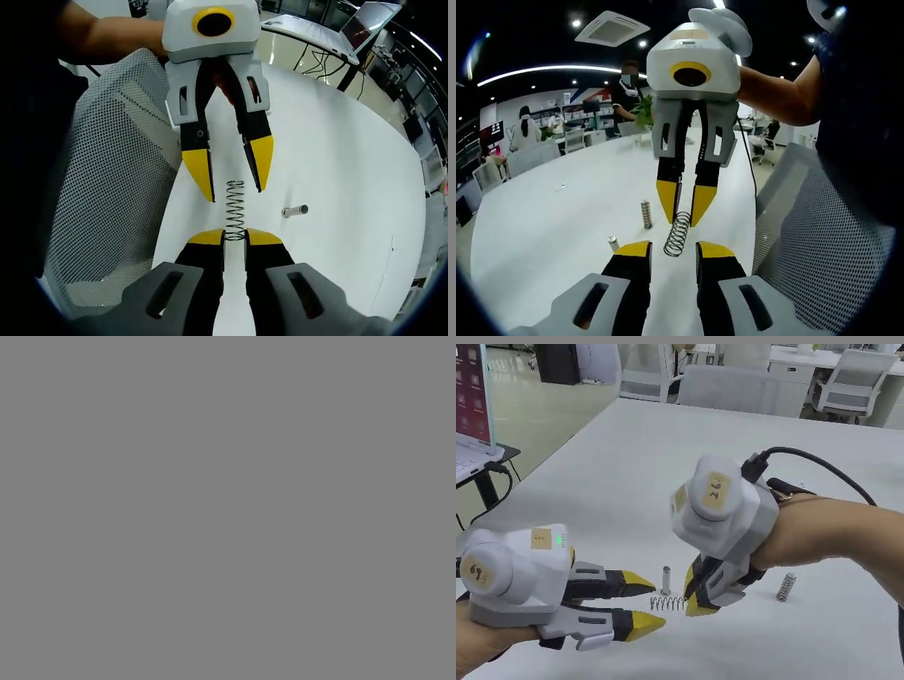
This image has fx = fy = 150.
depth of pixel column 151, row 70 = 15.8 cm
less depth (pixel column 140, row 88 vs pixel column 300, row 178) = pixel column 140, row 88
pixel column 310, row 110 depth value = 29.6 cm
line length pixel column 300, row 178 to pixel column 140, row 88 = 28.7 cm
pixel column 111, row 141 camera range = 14.6 cm
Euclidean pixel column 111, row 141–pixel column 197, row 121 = 13.5 cm
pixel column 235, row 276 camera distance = 17.1 cm
